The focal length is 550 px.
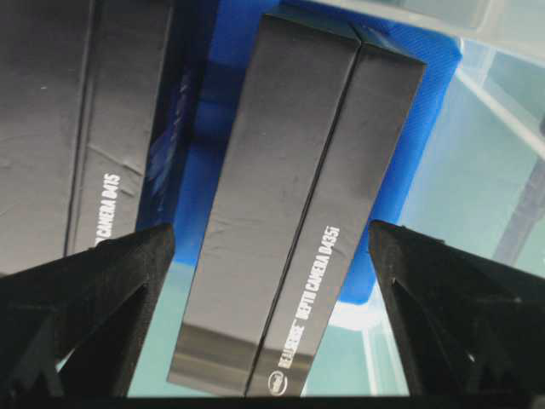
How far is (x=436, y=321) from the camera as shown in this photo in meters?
0.116

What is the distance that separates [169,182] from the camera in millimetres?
234

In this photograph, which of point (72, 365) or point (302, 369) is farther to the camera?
point (302, 369)

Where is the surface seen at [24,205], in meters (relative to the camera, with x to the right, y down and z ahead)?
(-0.087, -0.002, 0.195)

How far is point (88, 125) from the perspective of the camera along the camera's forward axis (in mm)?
183

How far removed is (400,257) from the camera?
0.436 feet

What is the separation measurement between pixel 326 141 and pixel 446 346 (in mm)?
78

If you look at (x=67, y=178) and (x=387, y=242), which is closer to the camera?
(x=387, y=242)

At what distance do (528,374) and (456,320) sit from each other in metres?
0.024

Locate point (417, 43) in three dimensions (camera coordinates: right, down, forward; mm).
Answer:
(58, -66, 215)

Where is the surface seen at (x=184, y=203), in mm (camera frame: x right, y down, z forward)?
(-41, -4, 267)

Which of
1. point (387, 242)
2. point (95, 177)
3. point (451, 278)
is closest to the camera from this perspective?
point (451, 278)

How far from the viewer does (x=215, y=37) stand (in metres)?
0.233

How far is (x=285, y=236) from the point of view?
0.622 feet

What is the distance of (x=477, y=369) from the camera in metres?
0.098

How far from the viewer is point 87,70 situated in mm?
176

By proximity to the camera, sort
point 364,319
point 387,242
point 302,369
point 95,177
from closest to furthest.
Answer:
point 387,242, point 95,177, point 302,369, point 364,319

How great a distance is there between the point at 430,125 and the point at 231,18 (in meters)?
0.094

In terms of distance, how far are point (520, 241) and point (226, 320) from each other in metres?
0.105

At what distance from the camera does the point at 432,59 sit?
0.713 feet

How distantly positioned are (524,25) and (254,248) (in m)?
0.113

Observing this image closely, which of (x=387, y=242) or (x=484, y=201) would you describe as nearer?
(x=387, y=242)

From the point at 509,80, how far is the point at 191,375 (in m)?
0.157
